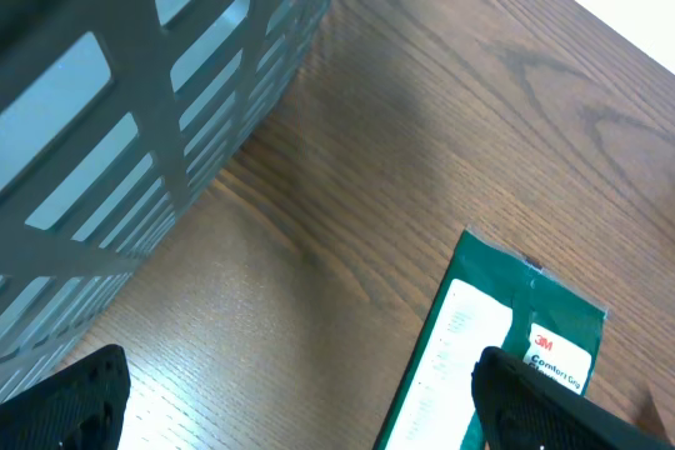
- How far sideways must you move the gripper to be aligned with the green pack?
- 0.155 meters right
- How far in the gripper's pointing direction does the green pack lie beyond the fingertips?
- Around 0.175 meters
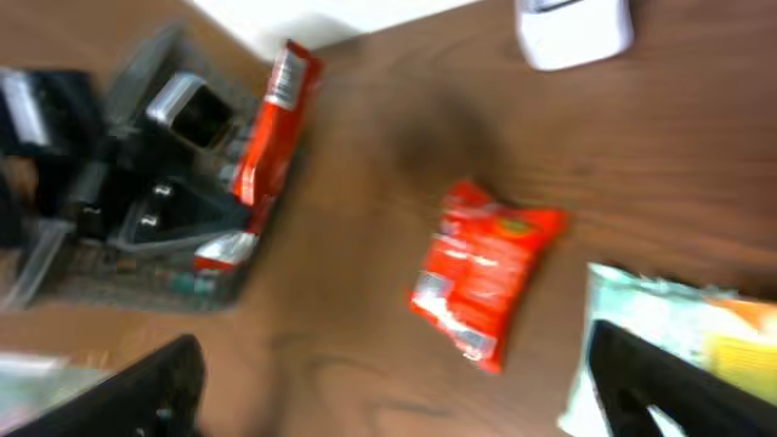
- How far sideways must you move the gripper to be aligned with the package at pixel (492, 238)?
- 0.097 meters right
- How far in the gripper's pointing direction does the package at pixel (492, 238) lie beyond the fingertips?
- Around 0.250 meters
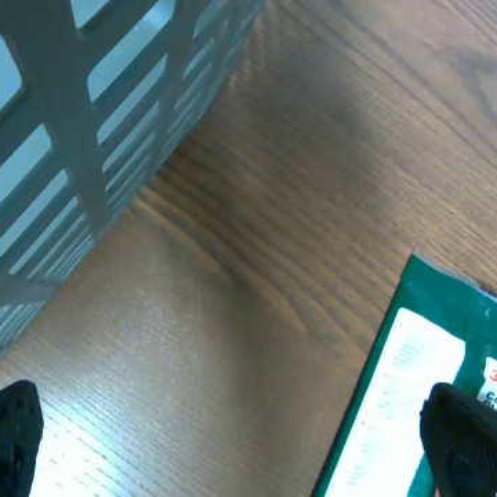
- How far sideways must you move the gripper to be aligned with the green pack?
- 0.156 meters right
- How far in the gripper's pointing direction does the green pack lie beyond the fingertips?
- Around 0.176 meters
